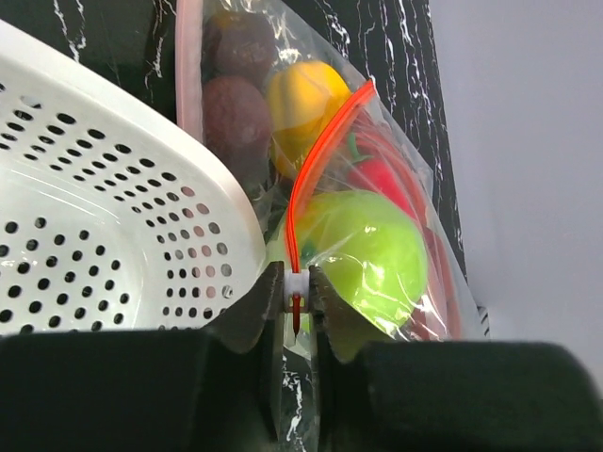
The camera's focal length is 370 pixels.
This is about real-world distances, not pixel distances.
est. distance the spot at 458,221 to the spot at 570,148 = 192 mm.
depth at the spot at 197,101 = 217 mm.
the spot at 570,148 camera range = 549 mm.
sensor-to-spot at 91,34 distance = 214 mm.
